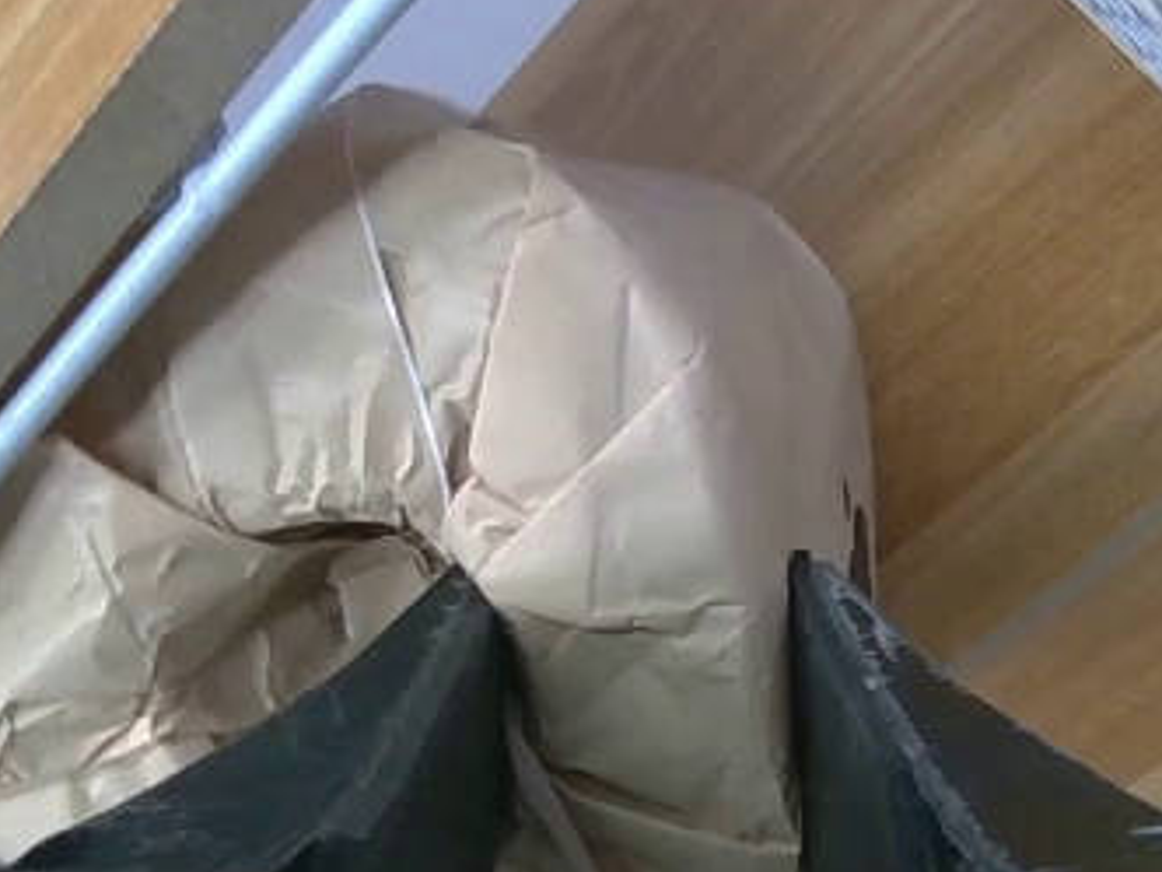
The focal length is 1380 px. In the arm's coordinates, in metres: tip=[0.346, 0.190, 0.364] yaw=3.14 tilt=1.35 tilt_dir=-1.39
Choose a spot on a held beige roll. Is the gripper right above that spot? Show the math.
Held beige roll: at (635, 376)
Where the gripper would land: (648, 596)
Error right in the picture ≈ 0.021 m
Error up in the picture ≈ 0.010 m
Picture right, in the arm's axes = (cos(yaw), sin(yaw)) = (cos(3.14), sin(3.14)) = (-1.000, 0.002)
Picture up, in the arm's axes = (-sin(yaw), cos(yaw)) = (-0.002, -1.000)
Move = error right × picture right + error up × picture up = 0.021 × (-1.000, 0.002) + 0.010 × (-0.002, -1.000) = (-0.021, -0.010) m
Target = tip + move = (0.346, 0.190) + (-0.021, -0.010) = (0.325, 0.180) m
Distance to move = √((-0.021)² + (-0.010)²) = 0.023 m
Lined up (within 0.02 m)? 0.023 ≥ 0.02, so no
